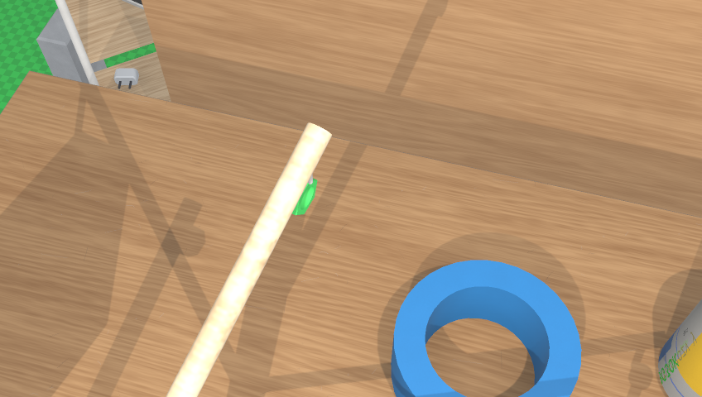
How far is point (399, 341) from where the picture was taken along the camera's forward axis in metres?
0.49

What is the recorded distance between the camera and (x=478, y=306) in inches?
21.04

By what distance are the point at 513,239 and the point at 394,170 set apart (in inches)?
4.16

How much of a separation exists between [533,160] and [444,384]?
0.49 metres

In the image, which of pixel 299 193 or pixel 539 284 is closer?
pixel 299 193

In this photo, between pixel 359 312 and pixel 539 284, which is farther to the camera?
pixel 359 312

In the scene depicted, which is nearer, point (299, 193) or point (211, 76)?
point (299, 193)

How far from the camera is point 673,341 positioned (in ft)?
1.65

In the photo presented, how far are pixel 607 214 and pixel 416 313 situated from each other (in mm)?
188

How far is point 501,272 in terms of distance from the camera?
0.52 metres

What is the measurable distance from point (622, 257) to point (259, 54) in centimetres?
48.2

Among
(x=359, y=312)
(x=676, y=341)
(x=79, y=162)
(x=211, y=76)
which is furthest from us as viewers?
(x=211, y=76)

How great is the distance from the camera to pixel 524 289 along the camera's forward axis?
0.51 m

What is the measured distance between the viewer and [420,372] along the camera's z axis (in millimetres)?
478

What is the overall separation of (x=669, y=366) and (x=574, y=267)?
97 millimetres

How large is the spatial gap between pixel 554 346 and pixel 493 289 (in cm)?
5.2

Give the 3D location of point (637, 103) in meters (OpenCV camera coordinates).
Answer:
(0.287, -0.095, 0.799)

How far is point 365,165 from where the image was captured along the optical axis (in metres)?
0.62

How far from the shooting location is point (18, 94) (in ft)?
2.17

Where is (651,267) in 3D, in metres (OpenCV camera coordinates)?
(0.215, 0.049, 0.571)

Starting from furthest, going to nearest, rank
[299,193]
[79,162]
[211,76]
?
[211,76] > [79,162] > [299,193]

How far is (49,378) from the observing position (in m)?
0.53

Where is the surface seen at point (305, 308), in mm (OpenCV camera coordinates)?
(-32, 77, 554)
